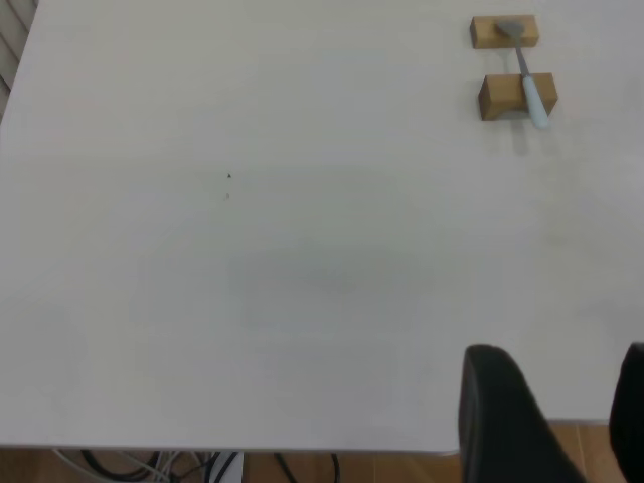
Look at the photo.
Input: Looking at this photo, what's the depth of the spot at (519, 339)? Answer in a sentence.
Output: The camera is separated from the spot at (519, 339) by 480 millimeters.
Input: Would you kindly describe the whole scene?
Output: A mostly empty white tabletop is seen from above, with a utensil with a pale handle resting across two wooden blocks near the upper right. Dark gripper fingers reach in at the lower right, and some cables lie below the table's near edge.
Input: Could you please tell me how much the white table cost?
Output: I'm sorry, but the table's price can't be told from this photo.
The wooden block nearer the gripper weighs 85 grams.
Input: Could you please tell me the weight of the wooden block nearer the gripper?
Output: The wooden block nearer the gripper weighs 85 grams.
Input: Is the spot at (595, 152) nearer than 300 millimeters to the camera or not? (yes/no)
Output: No.
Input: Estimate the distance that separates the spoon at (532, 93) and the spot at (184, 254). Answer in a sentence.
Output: The segment joining the spoon at (532, 93) and the spot at (184, 254) has a length of 330 millimeters.
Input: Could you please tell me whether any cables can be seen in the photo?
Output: Yes, several cables are visible near the bottom edge.
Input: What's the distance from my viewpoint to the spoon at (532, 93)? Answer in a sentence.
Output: In this image, the depth of the spoon at (532, 93) is roughly 540 millimeters.
